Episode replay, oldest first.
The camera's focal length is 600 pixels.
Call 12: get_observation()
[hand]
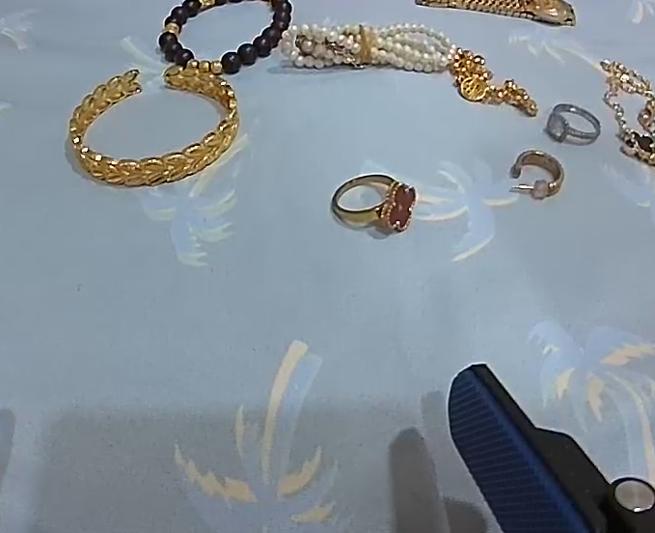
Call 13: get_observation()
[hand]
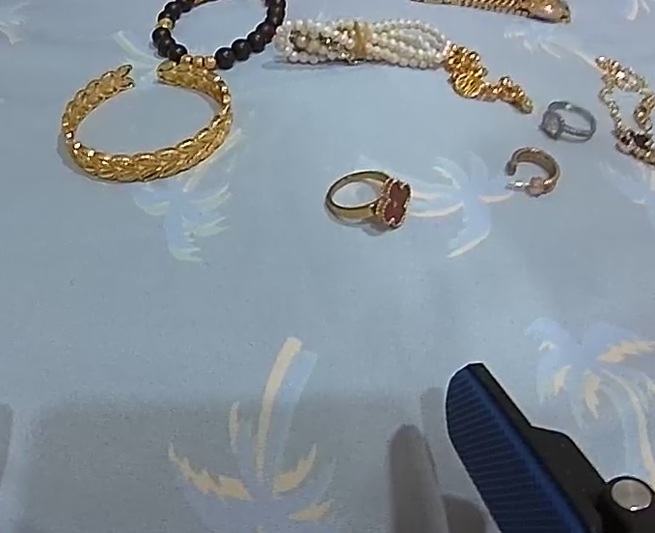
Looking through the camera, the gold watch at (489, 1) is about 10.0 in away.
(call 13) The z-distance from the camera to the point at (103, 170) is 7.0 in.
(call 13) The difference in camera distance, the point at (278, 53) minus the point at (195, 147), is 1.6 in.
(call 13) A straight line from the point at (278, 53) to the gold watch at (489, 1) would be 4.4 in long.
